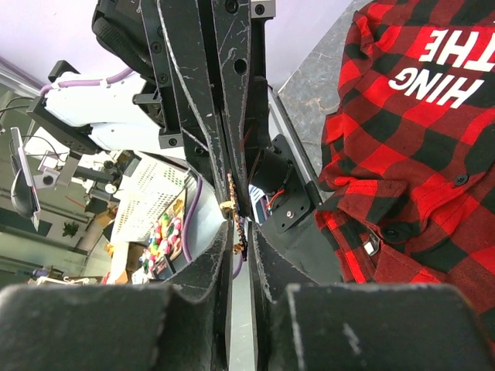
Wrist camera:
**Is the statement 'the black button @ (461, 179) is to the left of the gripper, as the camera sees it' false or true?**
false

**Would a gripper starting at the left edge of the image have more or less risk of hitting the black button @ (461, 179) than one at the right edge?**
less

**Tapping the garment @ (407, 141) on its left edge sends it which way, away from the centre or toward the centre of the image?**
away from the centre

